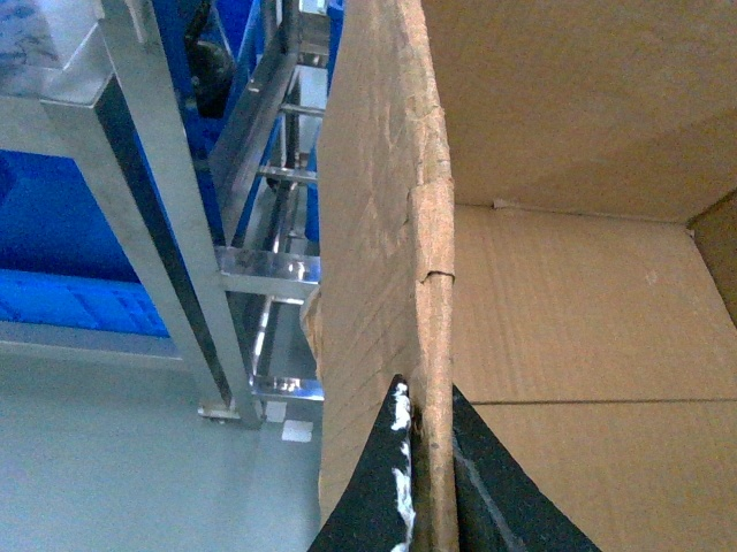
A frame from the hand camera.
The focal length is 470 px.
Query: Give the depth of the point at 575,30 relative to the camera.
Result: about 22.0 centimeters
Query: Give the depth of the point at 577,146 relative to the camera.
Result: about 29.2 centimeters
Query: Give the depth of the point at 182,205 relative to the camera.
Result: about 41.7 centimeters
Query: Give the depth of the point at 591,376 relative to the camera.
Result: about 29.8 centimeters
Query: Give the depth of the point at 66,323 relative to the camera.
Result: about 71.7 centimeters
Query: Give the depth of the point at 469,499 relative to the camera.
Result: about 7.0 centimeters
